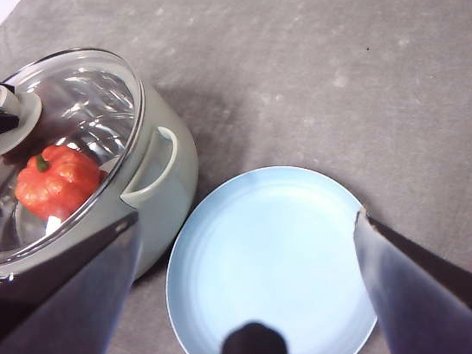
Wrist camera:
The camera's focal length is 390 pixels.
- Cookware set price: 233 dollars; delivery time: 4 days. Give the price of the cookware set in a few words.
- 233 dollars
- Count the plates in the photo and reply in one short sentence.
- There is one plate.
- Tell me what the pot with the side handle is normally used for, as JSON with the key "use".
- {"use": "cooking food"}
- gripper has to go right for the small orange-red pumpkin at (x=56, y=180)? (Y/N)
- N.
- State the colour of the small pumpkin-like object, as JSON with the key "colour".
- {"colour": "orange-red"}
